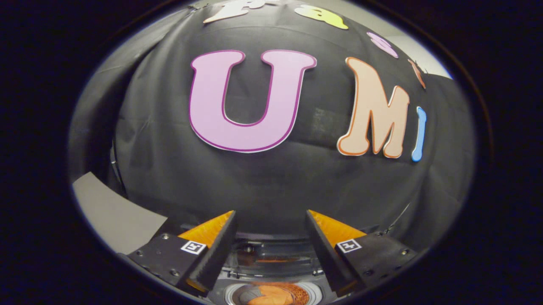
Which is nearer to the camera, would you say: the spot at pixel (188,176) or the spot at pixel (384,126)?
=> the spot at pixel (384,126)
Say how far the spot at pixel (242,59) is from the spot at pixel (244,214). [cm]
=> 50.4 cm
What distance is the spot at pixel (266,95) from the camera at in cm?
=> 29.9 cm
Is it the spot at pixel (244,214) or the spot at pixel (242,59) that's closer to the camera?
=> the spot at pixel (242,59)
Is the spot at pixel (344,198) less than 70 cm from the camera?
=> yep
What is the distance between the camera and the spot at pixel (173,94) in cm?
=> 28.2 cm
